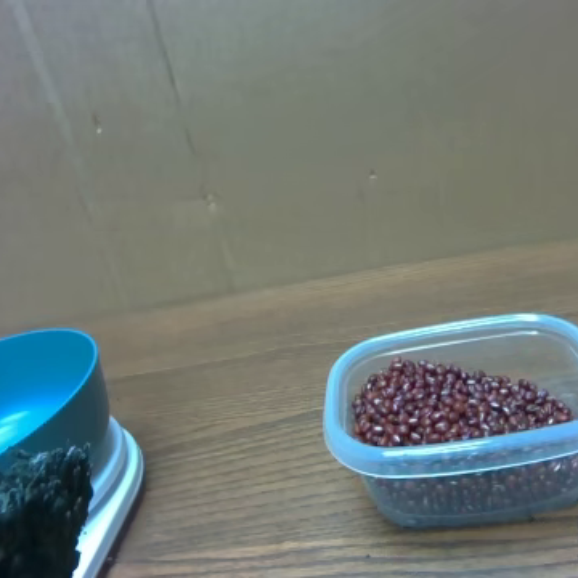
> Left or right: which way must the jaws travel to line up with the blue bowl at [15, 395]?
The answer is left.
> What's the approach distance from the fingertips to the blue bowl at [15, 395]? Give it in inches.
Roughly 9.8 inches ahead of the tips.
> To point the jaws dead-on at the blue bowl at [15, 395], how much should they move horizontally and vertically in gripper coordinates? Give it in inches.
It's 10.0 inches to the left and 6.6 inches down in the gripper's frame.
